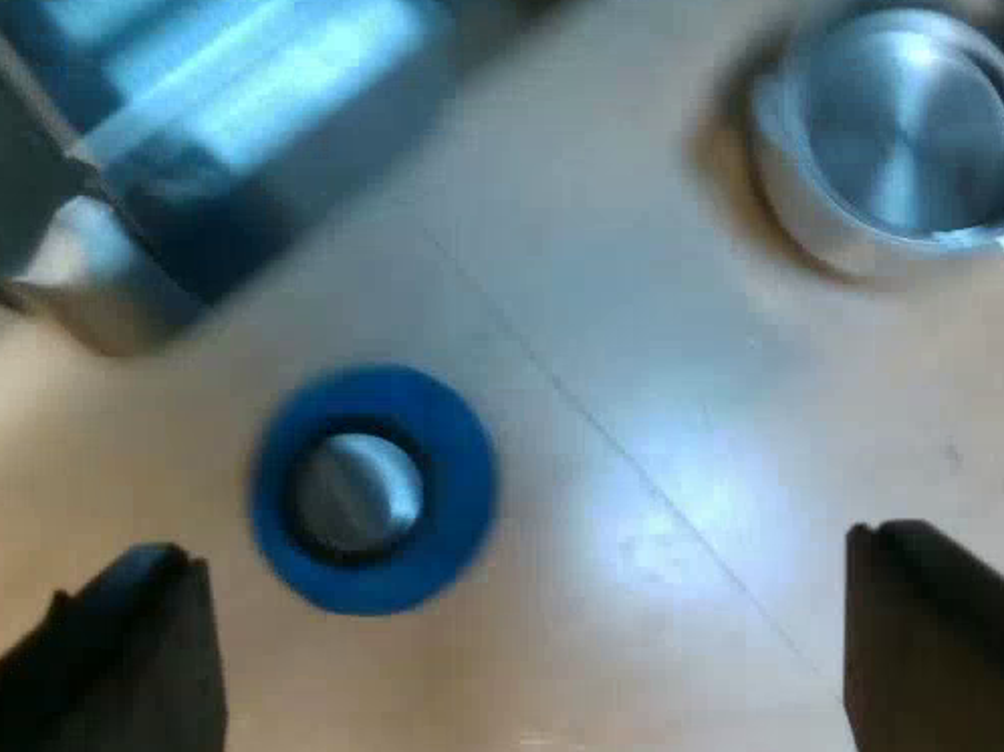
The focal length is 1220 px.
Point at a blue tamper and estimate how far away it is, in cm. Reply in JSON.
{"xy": [371, 490], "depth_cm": 25.2}
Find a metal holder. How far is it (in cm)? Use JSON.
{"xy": [922, 113], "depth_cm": 25.2}
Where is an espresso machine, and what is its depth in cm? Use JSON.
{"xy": [186, 63], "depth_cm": 21.1}
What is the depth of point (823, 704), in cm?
25.8
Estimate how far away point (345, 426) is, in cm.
25.4
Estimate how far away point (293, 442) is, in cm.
25.5
